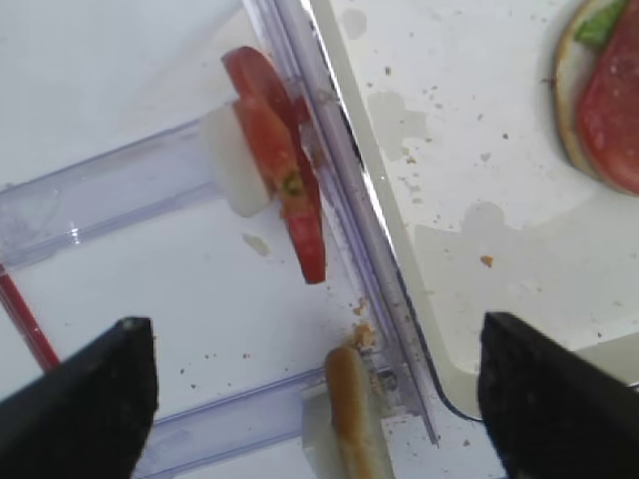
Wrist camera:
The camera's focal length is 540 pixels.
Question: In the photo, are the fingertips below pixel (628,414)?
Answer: No.

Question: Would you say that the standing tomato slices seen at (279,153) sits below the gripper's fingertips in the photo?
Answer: No.

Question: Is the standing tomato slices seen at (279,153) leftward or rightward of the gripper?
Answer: Left.

